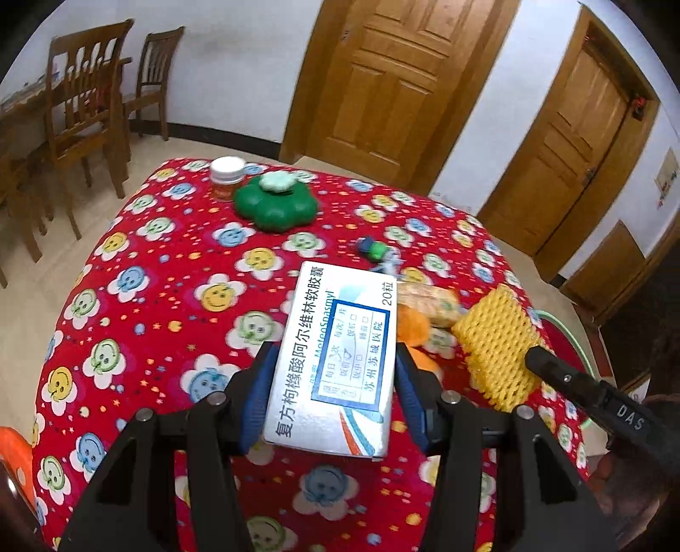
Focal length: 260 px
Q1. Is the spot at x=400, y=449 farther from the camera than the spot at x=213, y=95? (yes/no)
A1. no

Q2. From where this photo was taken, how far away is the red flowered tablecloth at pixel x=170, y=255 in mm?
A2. approximately 203 mm

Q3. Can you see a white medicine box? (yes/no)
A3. yes

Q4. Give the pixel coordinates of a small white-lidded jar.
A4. x=228, y=176

